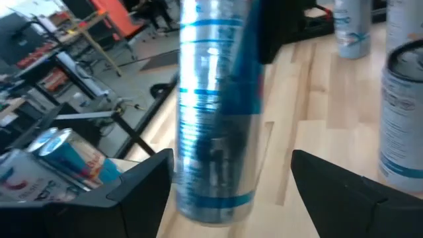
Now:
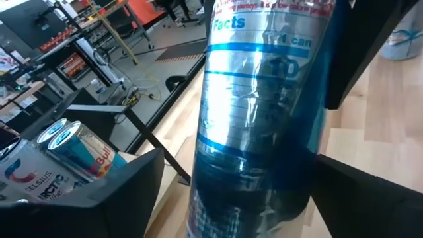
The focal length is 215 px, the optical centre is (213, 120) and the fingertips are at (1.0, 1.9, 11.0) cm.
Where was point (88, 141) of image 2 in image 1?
[79, 146]
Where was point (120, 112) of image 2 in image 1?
[108, 117]
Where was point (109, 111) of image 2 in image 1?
[98, 117]
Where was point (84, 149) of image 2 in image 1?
[75, 153]
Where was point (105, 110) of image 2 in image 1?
[94, 117]
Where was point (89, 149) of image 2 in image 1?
[80, 154]
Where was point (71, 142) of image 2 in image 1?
[63, 148]
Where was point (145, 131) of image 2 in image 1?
[133, 134]
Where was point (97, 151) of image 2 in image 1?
[88, 155]
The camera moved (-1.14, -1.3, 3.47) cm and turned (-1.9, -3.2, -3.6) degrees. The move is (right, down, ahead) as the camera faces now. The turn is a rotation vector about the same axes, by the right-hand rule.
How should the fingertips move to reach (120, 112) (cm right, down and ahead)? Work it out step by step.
In image 1: (108, 117)
Lens distortion: small
With the camera's turn undone = (108, 117) rotated by (1.9, 3.2, 3.6) degrees = (123, 104)
Parallax in y = 104 - 112 = -8 px, too small to triangulate
Depth by eye ~ 26.4 cm
Right of the camera = (x - centre x) * depth / focal length = (120 - 213) * 26.4 / 215 = -11.4 cm
Down from the camera = (y - centre y) * depth / focal length = (112 - 120) * 26.4 / 215 = -1.0 cm
From the fingertips = (right, down, depth) - fingertips = (-11.4, -1.0, 26.4) - (1.0, 1.9, 11.0) = (-12.4, -2.9, 15.4) cm
Between the fingers? no
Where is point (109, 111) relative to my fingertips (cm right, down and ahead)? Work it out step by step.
In image 1: (98, 117)
Lens distortion: small
With the camera's turn undone = (98, 117) rotated by (1.9, 3.2, 3.6) degrees = (113, 103)
Parallax in y = 103 - 111 = -8 px, too small to triangulate
Depth by eye ~ 28.6 cm
Right of the camera = (x - centre x) * depth / focal length = (109 - 213) * 28.6 / 215 = -13.8 cm
Down from the camera = (y - centre y) * depth / focal length = (111 - 120) * 28.6 / 215 = -1.2 cm
From the fingertips = (right, down, depth) - fingertips = (-13.8, -1.2, 28.6) - (1.0, 1.9, 11.0) = (-14.8, -3.1, 17.6) cm
Between the fingers? no
